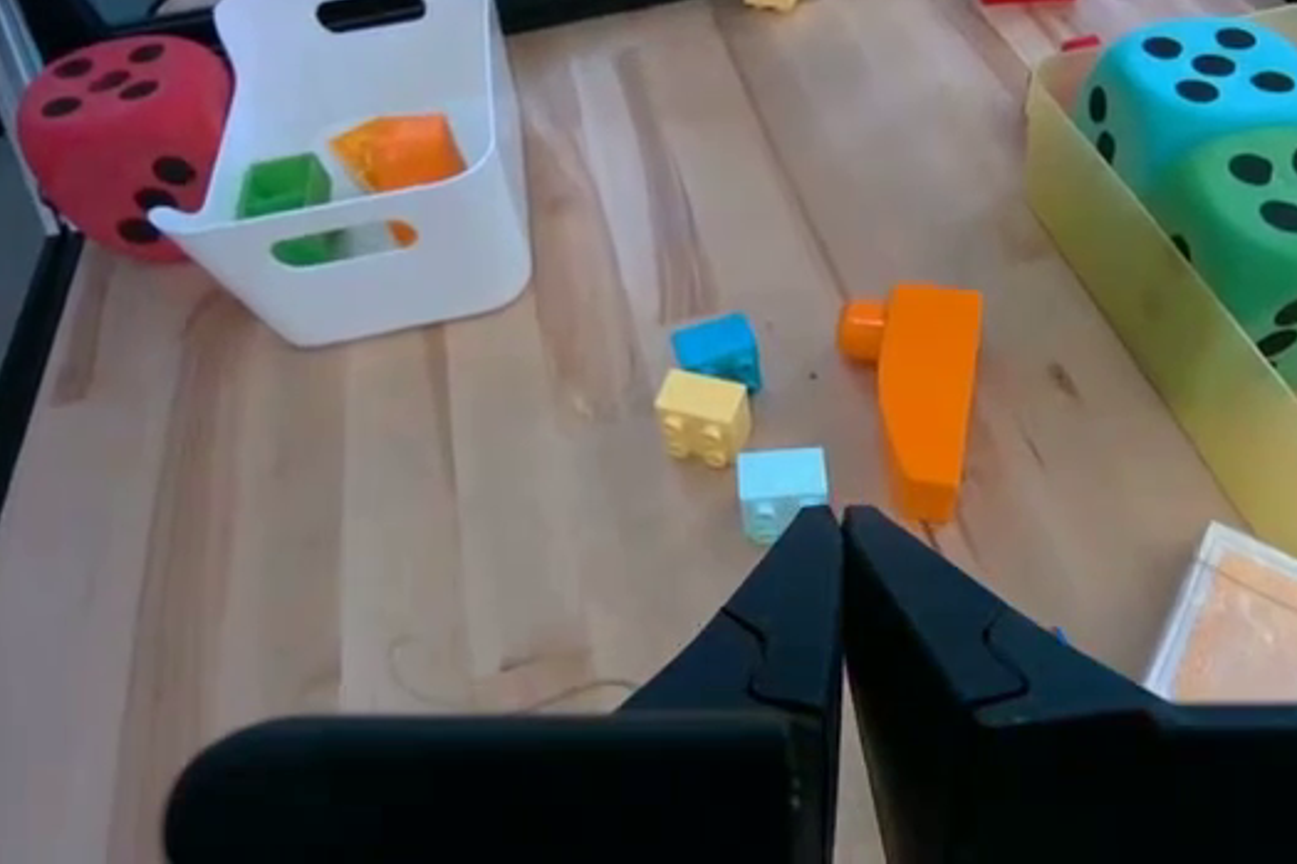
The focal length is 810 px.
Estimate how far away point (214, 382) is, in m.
0.367
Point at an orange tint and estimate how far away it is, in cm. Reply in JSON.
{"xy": [1278, 622], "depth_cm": 26.4}
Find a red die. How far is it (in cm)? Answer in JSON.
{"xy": [112, 110], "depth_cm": 35.7}
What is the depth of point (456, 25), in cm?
45.5
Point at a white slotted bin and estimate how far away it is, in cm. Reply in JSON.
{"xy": [360, 209], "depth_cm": 32.0}
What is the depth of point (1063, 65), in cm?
37.4
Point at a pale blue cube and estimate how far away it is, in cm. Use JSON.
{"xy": [780, 491], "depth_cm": 28.6}
